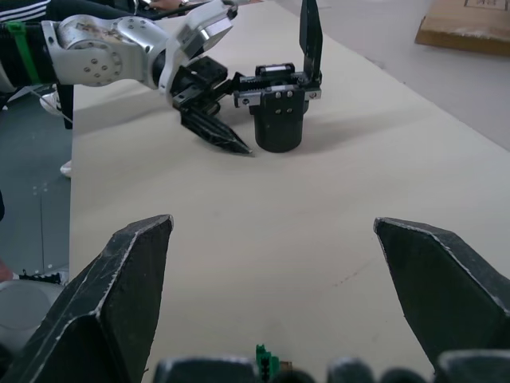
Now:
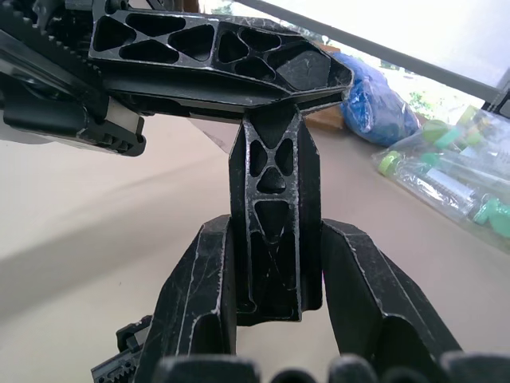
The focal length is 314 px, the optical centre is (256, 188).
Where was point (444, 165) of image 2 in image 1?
out of view
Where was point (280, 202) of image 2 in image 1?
moved
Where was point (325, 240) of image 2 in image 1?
on the gripper
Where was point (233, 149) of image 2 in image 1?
moved
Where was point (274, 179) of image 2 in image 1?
moved
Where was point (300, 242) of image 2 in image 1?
moved
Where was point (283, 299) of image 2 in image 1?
moved
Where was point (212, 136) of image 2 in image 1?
[381, 63]
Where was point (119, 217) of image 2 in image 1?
hidden
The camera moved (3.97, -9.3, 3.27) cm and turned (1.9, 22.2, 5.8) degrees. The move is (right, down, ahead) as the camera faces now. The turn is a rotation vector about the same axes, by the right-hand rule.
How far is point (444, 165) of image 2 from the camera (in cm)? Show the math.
In image 1: out of view, so can't triangulate
Depth by eye: about 40.1 cm
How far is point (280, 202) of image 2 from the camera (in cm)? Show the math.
In image 1: it moved, so can't triangulate
Depth by eye: about 8.7 cm
